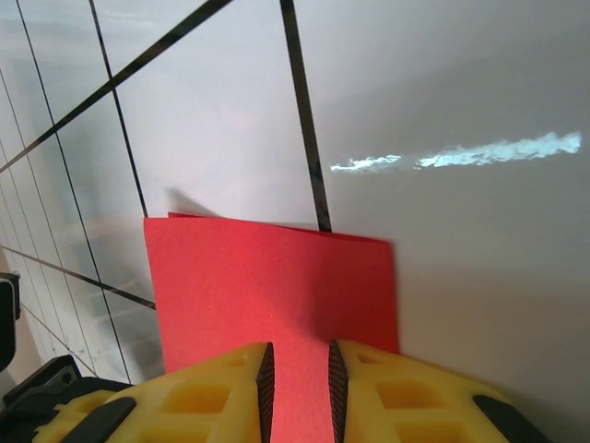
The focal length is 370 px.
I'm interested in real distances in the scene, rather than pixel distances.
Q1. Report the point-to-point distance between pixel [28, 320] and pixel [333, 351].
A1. 718 millimeters

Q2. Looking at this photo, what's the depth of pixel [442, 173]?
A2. 63 millimeters

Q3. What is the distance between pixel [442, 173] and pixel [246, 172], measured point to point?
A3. 54 millimeters

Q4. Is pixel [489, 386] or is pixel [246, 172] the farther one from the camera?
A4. pixel [246, 172]

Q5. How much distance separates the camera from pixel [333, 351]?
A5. 87 millimeters

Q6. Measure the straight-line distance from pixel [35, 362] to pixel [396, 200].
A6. 789 millimeters

